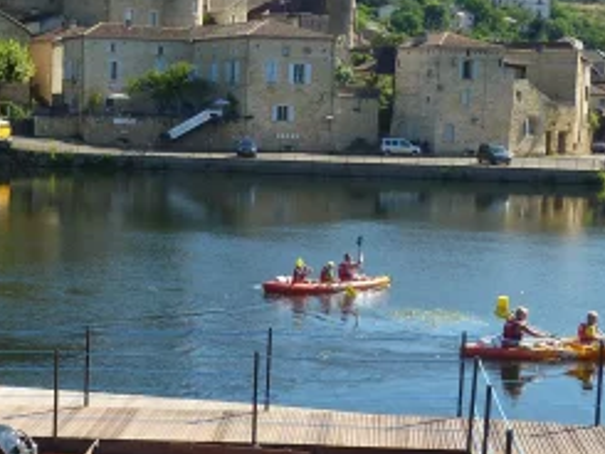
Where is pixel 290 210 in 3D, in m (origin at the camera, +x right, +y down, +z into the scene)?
(-0.42, -0.54, 52.36)

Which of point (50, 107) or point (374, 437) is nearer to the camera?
point (374, 437)

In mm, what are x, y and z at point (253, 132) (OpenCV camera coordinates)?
(-2209, -4254, 69687)

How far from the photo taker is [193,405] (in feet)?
55.4

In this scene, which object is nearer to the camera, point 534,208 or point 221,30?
point 534,208

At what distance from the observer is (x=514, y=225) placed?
50349 mm

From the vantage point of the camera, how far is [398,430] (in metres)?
15.7

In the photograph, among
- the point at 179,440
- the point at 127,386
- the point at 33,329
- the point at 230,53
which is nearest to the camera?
the point at 179,440

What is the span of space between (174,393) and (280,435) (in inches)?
328

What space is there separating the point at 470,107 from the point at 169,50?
546 inches

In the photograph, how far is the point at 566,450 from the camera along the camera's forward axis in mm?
15370

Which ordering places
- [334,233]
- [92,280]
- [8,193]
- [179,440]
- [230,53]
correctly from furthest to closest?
[230,53] > [8,193] > [334,233] > [92,280] > [179,440]

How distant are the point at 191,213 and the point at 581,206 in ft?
50.8

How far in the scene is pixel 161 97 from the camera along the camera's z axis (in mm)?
69833

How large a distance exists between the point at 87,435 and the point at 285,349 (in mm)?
13202

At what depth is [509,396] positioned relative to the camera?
2559 centimetres

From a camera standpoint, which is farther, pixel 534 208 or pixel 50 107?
pixel 50 107

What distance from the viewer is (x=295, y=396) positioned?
2391cm

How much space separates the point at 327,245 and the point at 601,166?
26109 millimetres

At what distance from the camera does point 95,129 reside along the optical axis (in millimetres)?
68999

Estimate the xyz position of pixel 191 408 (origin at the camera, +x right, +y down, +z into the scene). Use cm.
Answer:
(-119, 195, 1670)

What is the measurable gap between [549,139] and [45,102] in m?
23.6

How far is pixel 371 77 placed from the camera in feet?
256
